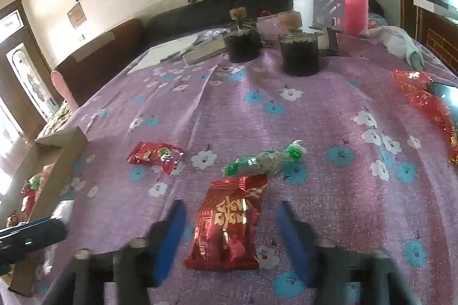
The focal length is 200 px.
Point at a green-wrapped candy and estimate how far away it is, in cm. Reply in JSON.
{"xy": [265, 159], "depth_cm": 15.9}
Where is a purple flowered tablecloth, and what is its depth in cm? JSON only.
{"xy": [289, 124], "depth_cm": 20.0}
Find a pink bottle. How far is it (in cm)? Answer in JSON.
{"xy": [351, 6], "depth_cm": 28.3}
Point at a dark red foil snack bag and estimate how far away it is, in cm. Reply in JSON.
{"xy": [229, 225], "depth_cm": 11.5}
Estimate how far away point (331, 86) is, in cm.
22.1
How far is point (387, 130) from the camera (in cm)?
15.6
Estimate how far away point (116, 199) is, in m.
0.191
